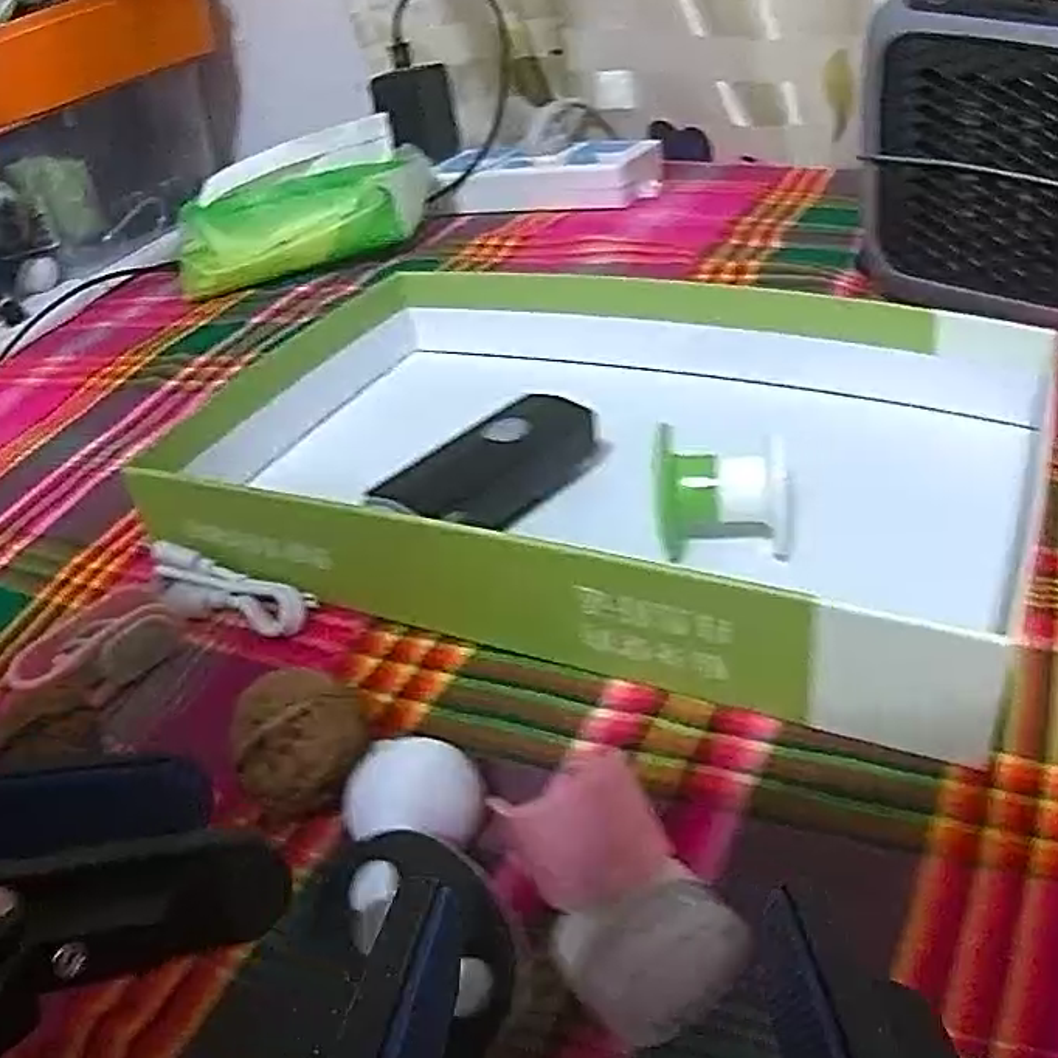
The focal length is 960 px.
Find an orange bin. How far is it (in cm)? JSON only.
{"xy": [78, 48], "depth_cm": 48.2}
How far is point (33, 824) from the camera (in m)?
0.136
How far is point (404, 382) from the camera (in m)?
0.337
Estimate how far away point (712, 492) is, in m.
0.224
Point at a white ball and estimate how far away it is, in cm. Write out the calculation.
Location: (414, 784)
Opposite edges: (348, 784), (482, 797)
Apparent size = √((482 - 348)² + (797 - 784)²) = 135 px
Physical size ≈ 2.5 cm
Distance = focal length × physical size / apparent size = 960 × 2.5 / 135 = 17.8 cm
